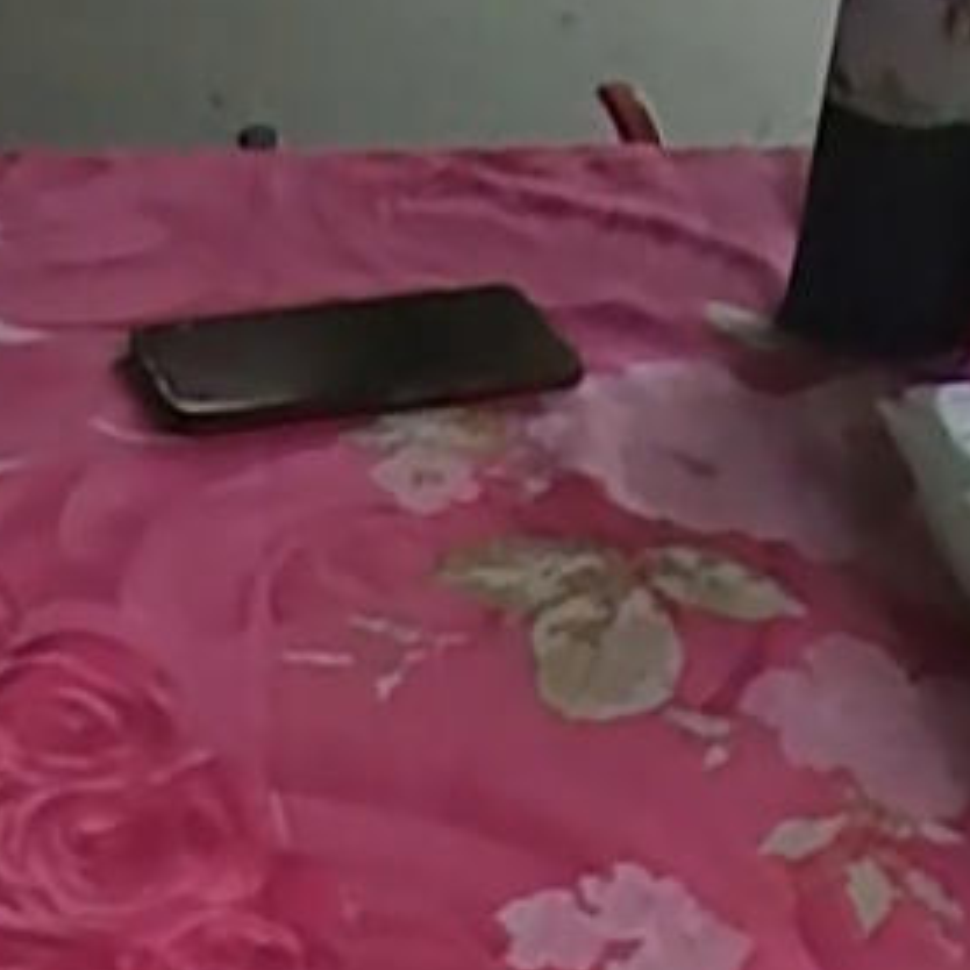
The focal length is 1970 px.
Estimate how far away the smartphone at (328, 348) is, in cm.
74.9
